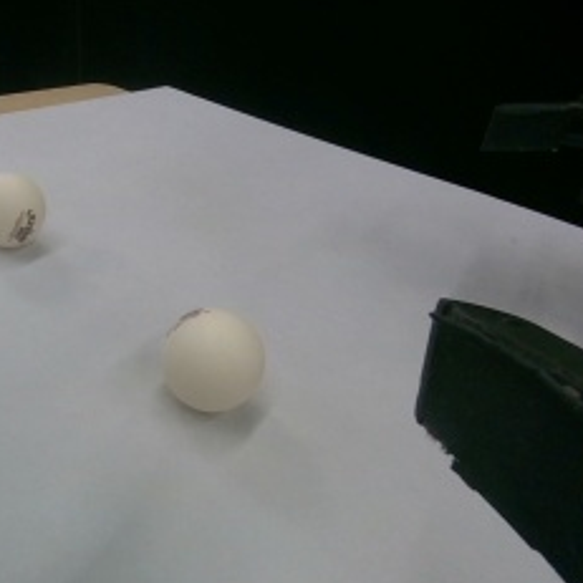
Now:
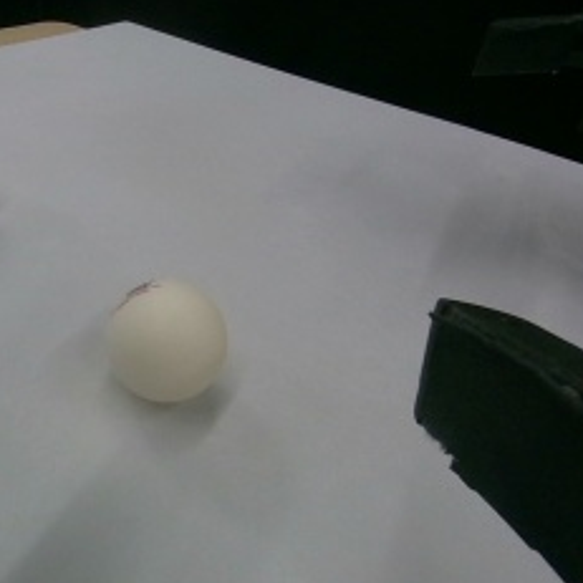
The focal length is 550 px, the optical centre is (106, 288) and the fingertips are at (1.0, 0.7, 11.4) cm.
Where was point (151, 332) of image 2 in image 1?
[199, 350]
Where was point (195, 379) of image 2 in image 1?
[237, 392]
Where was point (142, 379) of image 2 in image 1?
[190, 390]
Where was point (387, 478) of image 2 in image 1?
[409, 486]
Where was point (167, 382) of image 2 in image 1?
[212, 393]
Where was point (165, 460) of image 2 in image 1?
[207, 463]
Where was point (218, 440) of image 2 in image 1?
[255, 447]
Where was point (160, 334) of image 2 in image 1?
[207, 352]
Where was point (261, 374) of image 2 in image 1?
[293, 395]
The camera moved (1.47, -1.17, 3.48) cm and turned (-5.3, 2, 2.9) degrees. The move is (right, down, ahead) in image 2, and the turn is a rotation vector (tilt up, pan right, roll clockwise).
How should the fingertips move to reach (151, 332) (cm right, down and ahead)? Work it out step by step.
In image 1: (199, 350)
Lens distortion: small
Corrected for the turn = (199, 350) rotated by (5.3, -2, -2.9) degrees = (181, 294)
Parallax in y = 294 − 332 = -38 px
Pixels from centre = 294 − 288 = 6 px
Depth = (focal length × move down − pixels from centre × move ahead) / parallax = (550 × (-1.17) − 6 × 3.48) / (-38) = (-643.5 − 20.88) / (-38) = -664.38 / (-38) = 17.5 cm
Right of the camera = (x − centre x) × depth / focal length = (151 − 106) × 17.5 / 550 = 1.4 cm
Down from the camera = (y − centre y) × depth / focal length = (332 − 288) × 17.5 / 550 = 1.4 cm
From the fingertips = (right, down, depth) − fingertips = (1.4, 1.4, 17.5) − (1.0, 0.7, 11.4) = (0.4, 0.7, 6.1) cm
Is that point where the fingertips would close? no
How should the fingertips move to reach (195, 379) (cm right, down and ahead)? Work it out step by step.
In image 1: (237, 392)
Lens distortion: small
Corrected for the turn = (237, 392) rotated by (5.3, -2, -2.9) degrees = (219, 333)
Parallax in y = 333 − 379 = -46 px
Pixels from centre = 333 − 288 = 45 px
Depth = (focal length × move down − pixels from centre × move ahead) / parallax = (550 × (-1.17) − 45 × 3.48) / (-46) = (-643.5 − 156.6) / (-46) = -800.1 / (-46) = 17.4 cm
Right of the camera = (x − centre x) × depth / focal length = (195 − 106) × 17.4 / 550 = 2.8 cm
Down from the camera = (y − centre y) × depth / focal length = (379 − 288) × 17.4 / 550 = 2.9 cm
From the fingertips = (right, down, depth) − fingertips = (2.8, 2.9, 17.4) − (1.0, 0.7, 11.4) = (1.8, 2.2, 6.0) cm
Is that point where the fingertips would close? no
